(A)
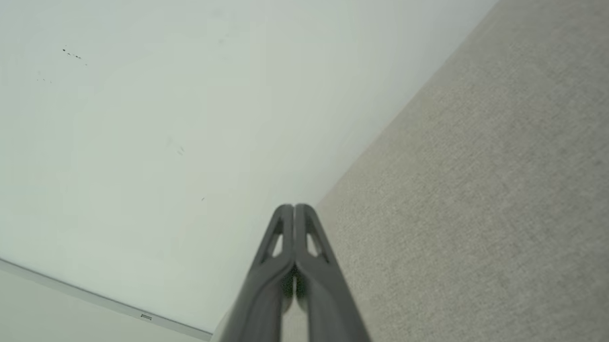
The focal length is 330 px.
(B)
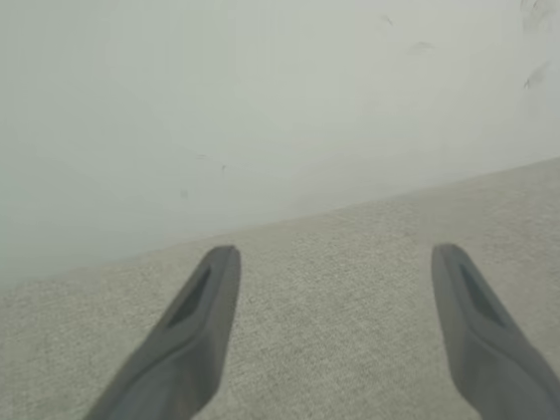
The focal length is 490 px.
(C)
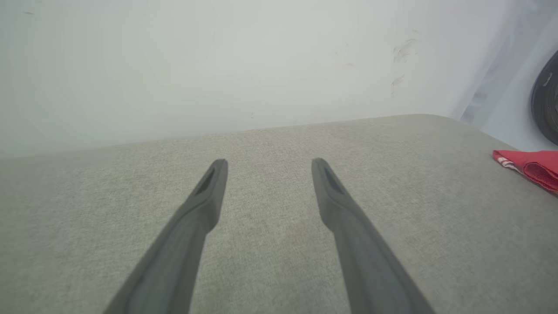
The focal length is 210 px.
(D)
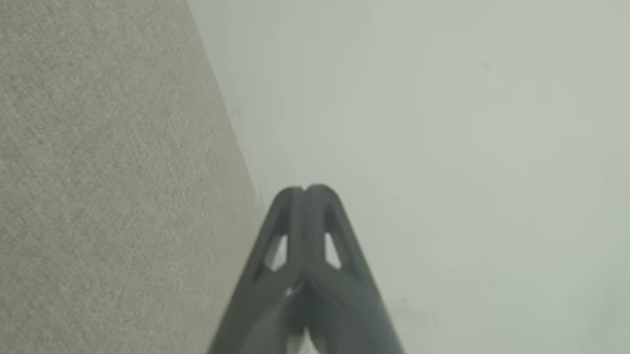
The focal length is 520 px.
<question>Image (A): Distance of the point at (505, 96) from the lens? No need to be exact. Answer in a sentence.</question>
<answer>In camera coordinates, the point at (505, 96) has a depth of 26 centimeters.</answer>
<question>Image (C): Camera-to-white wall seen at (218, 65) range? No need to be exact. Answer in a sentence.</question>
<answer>From where the picture was taken, the white wall seen at (218, 65) is about 46 centimeters away.</answer>
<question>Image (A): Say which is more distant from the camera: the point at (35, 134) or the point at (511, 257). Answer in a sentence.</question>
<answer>Between the point at (511, 257) and the point at (35, 134), the one that lies farther from the camera is the point at (35, 134).</answer>
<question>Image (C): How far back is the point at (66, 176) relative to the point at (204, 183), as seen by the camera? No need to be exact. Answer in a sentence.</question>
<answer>Measured from the camera, the point at (66, 176) sits behind the point at (204, 183) by 15 centimeters.</answer>
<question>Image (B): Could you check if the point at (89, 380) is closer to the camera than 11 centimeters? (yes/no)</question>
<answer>no</answer>
